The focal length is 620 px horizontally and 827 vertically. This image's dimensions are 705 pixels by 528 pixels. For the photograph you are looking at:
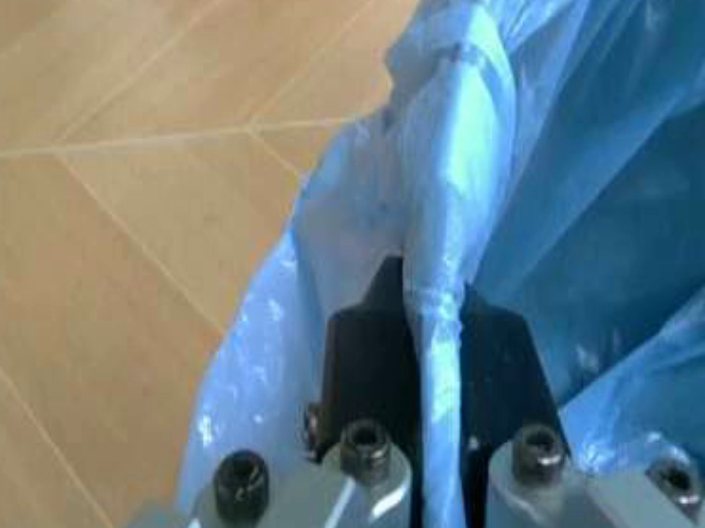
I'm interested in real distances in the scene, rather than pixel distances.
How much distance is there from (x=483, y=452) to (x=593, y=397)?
0.185 m

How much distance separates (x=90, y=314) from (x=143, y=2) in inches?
12.70

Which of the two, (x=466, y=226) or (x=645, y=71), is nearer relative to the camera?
(x=466, y=226)

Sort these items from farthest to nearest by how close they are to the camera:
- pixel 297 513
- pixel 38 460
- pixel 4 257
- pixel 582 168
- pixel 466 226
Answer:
pixel 4 257 → pixel 38 460 → pixel 582 168 → pixel 466 226 → pixel 297 513

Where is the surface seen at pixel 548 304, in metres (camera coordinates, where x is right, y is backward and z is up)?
(0.078, -0.242, -0.012)

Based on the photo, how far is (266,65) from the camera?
2.187ft

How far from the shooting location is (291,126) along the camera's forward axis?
624 millimetres

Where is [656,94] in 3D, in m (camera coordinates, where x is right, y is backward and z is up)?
(0.091, -0.182, 0.038)

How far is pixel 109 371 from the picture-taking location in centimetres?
50.7

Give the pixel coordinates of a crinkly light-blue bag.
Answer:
(675,120)

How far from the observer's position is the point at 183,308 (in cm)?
53.1

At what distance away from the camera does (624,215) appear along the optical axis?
0.716 feet

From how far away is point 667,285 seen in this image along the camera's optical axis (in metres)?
0.233

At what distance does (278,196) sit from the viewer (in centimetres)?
58.3

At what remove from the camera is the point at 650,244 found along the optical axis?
0.736 ft

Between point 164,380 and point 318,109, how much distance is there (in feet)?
0.855

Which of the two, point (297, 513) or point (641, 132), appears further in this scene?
point (641, 132)

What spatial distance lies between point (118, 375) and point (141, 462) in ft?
0.212
